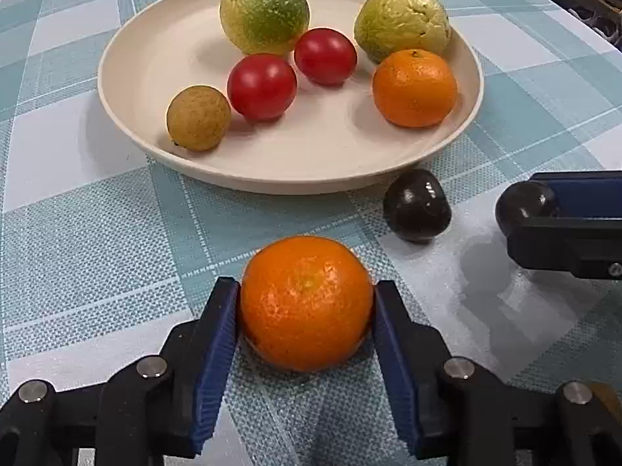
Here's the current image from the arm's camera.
the fruit located at (307, 296) grasp width	0.036 m.
the cream round plate located at (332, 141) distance from the fruit located at (307, 296)	0.094 m.
depth to the fruit located at (307, 296)	0.103 m.
